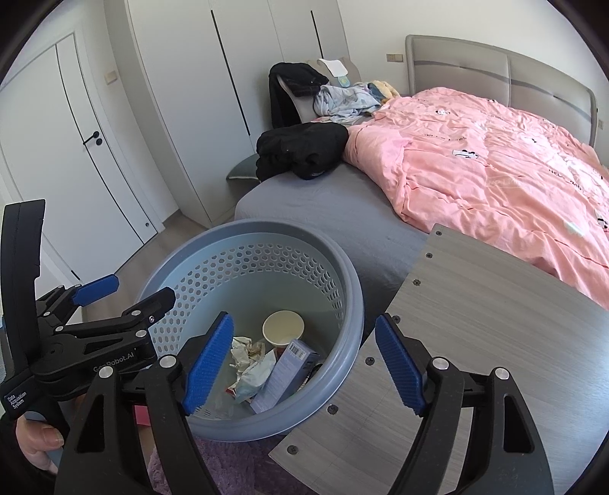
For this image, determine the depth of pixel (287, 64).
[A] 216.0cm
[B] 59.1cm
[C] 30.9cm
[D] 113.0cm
[D] 113.0cm

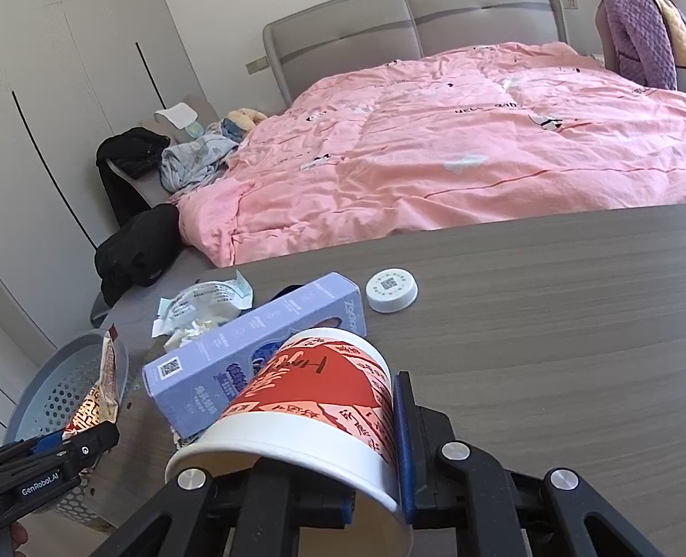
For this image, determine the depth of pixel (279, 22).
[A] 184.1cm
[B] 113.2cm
[A] 184.1cm

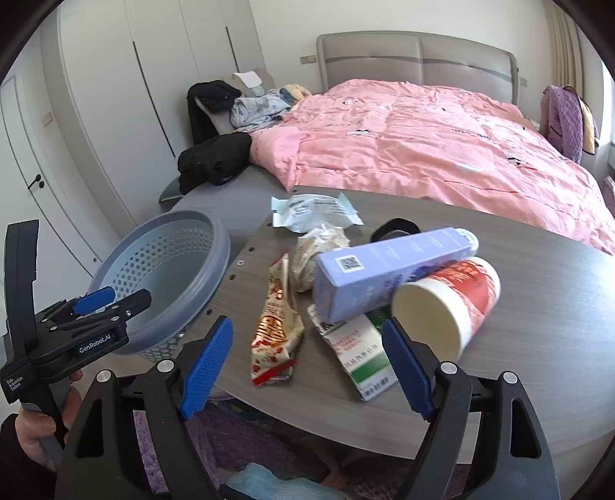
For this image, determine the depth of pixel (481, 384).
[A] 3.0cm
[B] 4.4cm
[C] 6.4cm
[C] 6.4cm

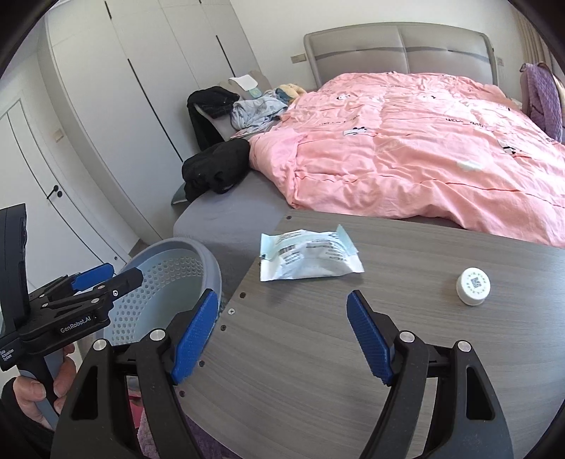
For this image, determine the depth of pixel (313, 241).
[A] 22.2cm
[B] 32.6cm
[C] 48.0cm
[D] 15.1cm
[A] 22.2cm

